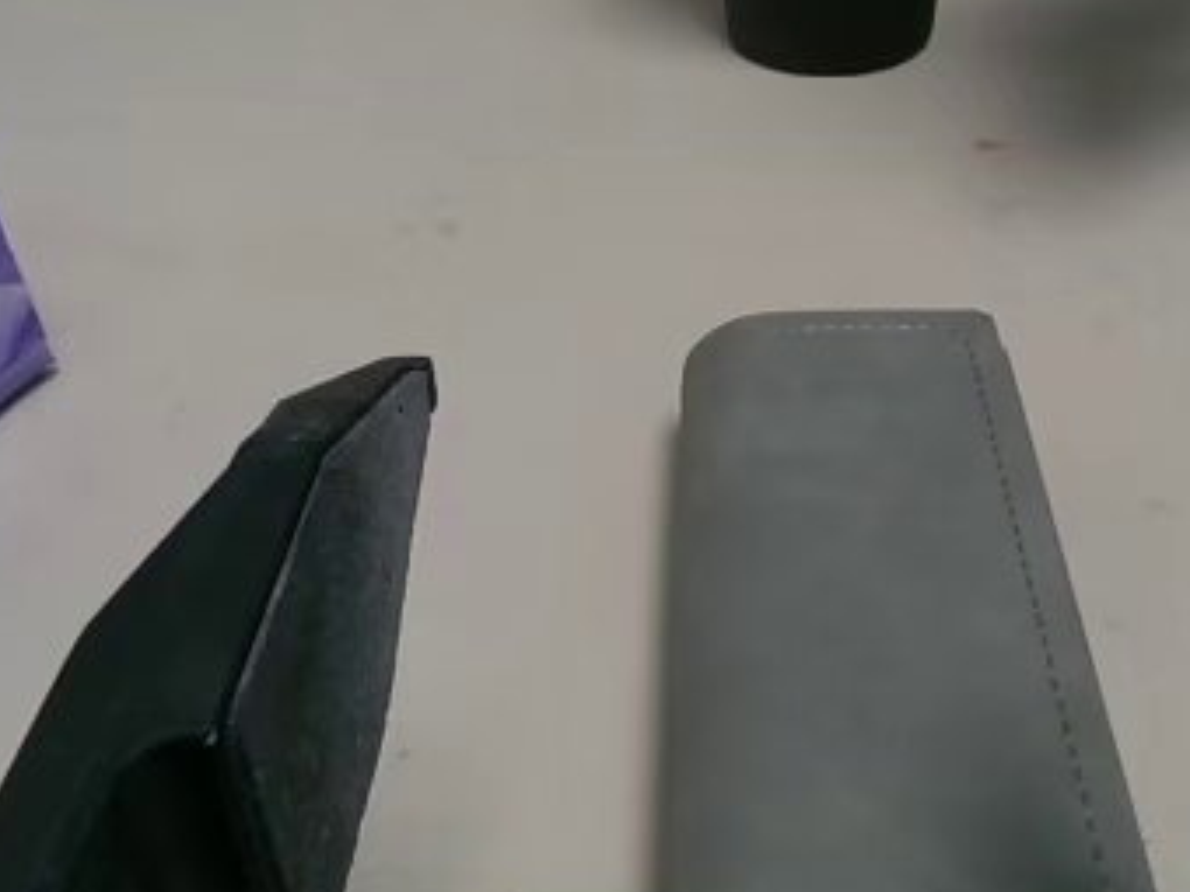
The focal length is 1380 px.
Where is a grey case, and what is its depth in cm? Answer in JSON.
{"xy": [887, 767], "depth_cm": 16.8}
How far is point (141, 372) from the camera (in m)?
0.284
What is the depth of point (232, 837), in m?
0.078
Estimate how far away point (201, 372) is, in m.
0.284
